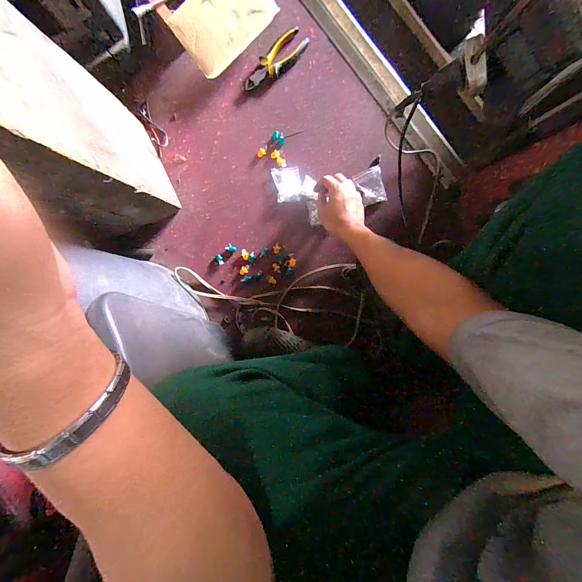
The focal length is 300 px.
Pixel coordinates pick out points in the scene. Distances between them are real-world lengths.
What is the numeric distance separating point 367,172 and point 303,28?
1.062ft

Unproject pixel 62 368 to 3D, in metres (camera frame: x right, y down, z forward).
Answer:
(-0.087, 0.029, 0.113)

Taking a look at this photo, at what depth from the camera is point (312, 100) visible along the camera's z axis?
64.5 cm

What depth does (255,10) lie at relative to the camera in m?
0.587

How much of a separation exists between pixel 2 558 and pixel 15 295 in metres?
0.395

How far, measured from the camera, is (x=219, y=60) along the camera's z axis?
600 mm

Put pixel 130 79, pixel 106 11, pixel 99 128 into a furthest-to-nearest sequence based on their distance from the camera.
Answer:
pixel 130 79 → pixel 106 11 → pixel 99 128

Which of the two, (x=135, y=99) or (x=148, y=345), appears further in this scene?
(x=135, y=99)

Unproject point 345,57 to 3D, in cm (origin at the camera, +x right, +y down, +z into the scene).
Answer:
(11.5, -49.2, 62.8)

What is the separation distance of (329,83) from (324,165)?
0.171 meters

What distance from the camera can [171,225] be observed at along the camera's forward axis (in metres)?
0.666

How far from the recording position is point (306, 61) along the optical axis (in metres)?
0.633

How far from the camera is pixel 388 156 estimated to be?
642mm

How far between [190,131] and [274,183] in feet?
0.709

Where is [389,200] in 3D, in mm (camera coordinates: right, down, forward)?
(219, -200, 660)

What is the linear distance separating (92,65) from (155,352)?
1.786 feet

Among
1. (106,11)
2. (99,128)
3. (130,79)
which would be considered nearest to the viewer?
(99,128)

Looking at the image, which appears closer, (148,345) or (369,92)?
(148,345)

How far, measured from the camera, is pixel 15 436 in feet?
0.364

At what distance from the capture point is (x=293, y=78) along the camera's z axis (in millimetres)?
638

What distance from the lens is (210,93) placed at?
0.637 meters

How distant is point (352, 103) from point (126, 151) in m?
0.464

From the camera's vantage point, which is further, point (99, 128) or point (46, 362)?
point (99, 128)
